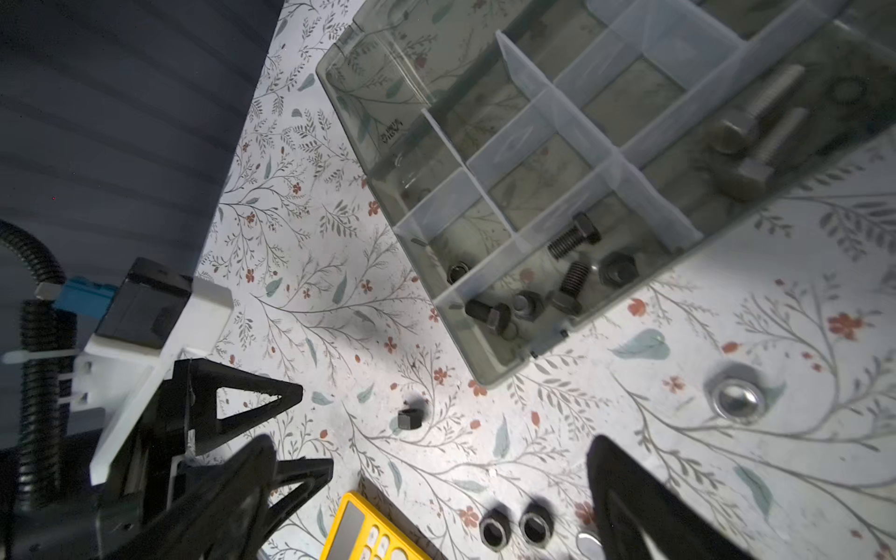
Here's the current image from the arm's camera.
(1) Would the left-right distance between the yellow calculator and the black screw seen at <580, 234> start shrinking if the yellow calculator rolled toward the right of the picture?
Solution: Yes
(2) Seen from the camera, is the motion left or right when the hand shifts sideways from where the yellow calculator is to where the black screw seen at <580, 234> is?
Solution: Right
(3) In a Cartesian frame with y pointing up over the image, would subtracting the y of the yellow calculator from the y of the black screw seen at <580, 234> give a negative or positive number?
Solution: Positive
